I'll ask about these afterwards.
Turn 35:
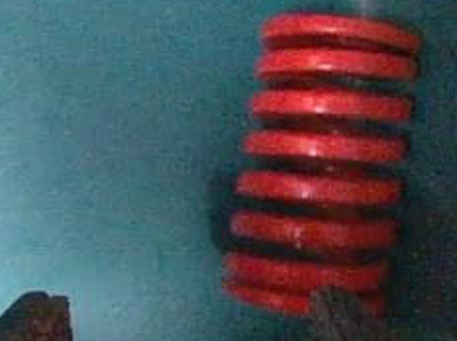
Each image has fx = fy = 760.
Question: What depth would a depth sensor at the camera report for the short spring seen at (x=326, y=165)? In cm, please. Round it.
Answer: 14

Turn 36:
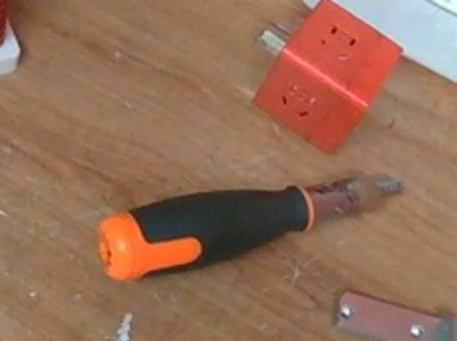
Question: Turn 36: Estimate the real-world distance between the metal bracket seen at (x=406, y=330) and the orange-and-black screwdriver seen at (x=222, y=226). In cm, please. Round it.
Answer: 12

